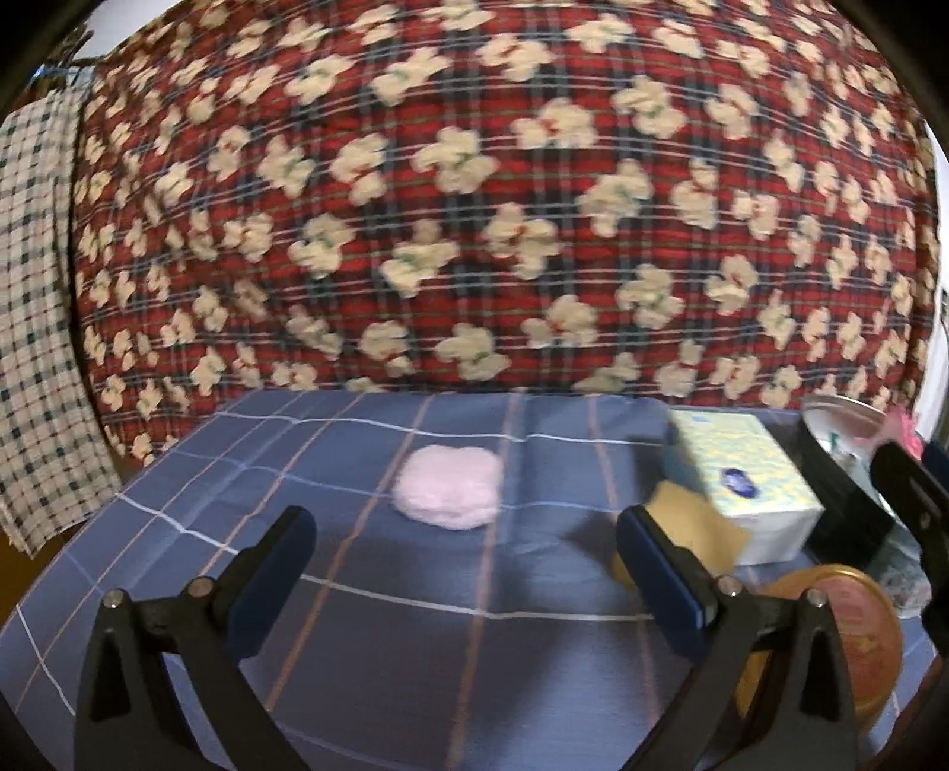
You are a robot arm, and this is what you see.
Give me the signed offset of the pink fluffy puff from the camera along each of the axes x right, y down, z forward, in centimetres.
[-0.9, 5.6, 22.4]
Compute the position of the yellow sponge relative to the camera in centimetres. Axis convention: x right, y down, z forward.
[11.1, 5.8, 14.9]
